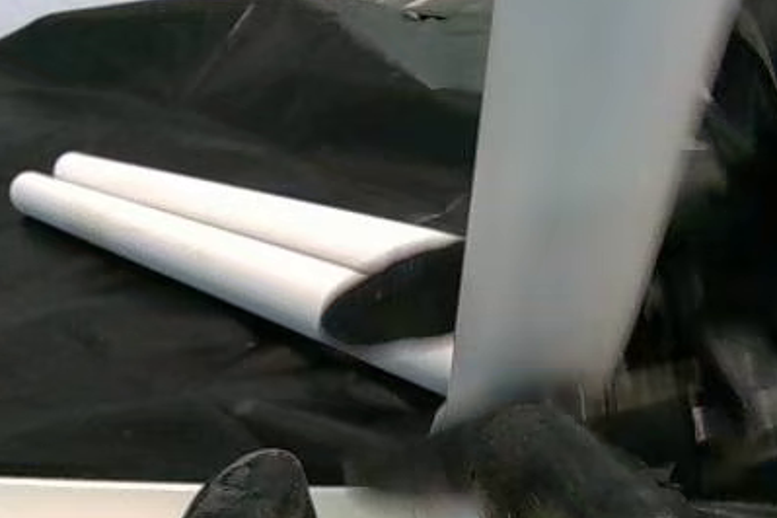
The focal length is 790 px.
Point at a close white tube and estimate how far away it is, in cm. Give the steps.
Location: (271, 281)
Opposite edges: (223, 299), (250, 238)
Size in the image = √((250 − 223)² + (299 − 238)²) = 67 px
Actual size ≈ 2.9 cm
Depth = focal length × actual size ÷ size in the image = 790 × 2.9 ÷ 67 = 34.2 cm
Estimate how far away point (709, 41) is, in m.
0.12
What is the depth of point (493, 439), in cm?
9.5
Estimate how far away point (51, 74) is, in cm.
51.3
